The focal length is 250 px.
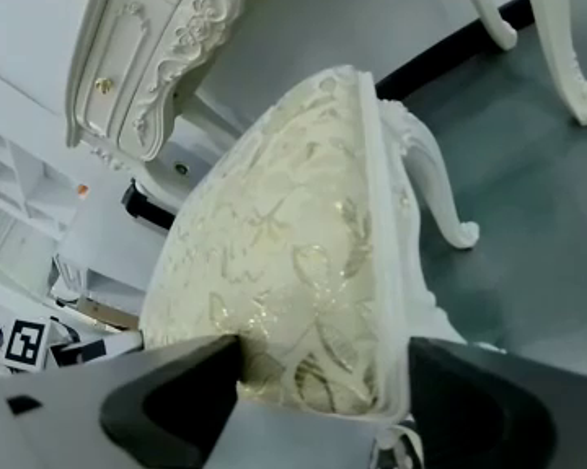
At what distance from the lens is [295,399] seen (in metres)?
0.086

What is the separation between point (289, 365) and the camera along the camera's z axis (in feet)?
0.300

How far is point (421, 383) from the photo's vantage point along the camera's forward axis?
67mm

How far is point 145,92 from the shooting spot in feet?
1.259

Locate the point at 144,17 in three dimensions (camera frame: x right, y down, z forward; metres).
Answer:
(-0.242, -0.327, 0.272)

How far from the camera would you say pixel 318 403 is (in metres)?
0.081

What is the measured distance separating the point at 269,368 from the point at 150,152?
0.575 meters

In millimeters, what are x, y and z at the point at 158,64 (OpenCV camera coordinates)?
(-235, -281, 339)

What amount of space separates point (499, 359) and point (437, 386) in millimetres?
19

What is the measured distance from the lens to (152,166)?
568 mm

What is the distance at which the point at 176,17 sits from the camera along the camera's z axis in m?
0.276

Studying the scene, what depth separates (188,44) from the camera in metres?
0.315

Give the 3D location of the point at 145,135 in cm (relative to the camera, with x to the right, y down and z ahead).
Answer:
(-32.3, -20.5, 47.3)

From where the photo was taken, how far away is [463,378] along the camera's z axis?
48mm
